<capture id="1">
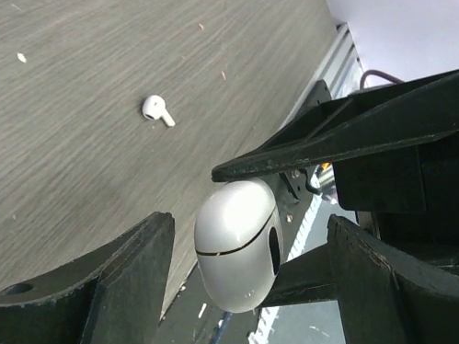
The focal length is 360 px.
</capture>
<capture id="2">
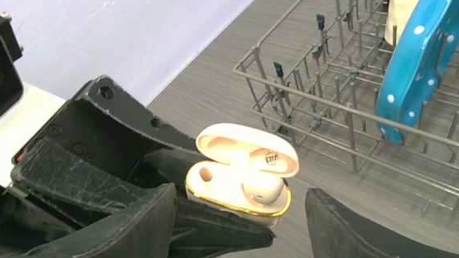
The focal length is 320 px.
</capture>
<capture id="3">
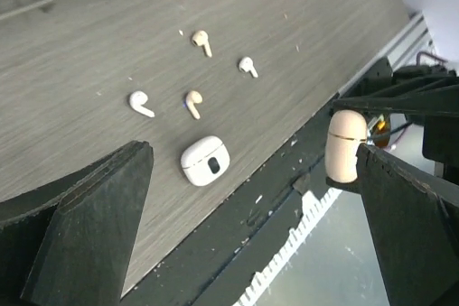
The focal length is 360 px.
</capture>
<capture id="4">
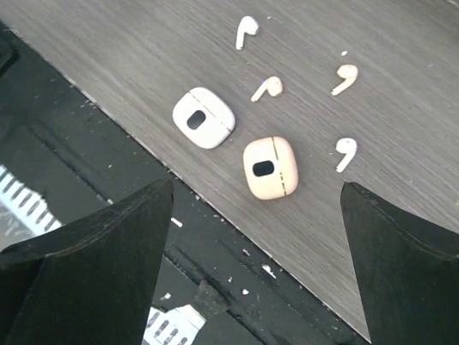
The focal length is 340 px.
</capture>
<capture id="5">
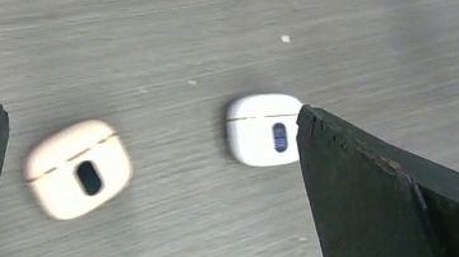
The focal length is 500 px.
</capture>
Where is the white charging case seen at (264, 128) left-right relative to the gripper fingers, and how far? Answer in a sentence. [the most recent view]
Centering the tool tip on the white charging case seen at (264, 128) calls for a sideways translation of 0.065 m right.
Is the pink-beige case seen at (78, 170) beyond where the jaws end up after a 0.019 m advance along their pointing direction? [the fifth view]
yes
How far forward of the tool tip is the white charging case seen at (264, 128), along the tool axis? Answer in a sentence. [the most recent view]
Counting only the direction the gripper points, the white charging case seen at (264, 128) is ahead of the jaw tips by 0.079 m.
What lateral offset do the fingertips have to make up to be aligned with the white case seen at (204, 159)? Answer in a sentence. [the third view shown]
The lateral offset of the white case seen at (204, 159) from the gripper fingertips is 0.055 m left.
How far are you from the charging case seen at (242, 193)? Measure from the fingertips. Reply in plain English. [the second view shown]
Distance from the fingertips to the charging case seen at (242, 193): 0.003 m.
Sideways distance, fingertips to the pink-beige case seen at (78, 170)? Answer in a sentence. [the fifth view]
The lateral offset of the pink-beige case seen at (78, 170) from the gripper fingertips is 0.040 m left.
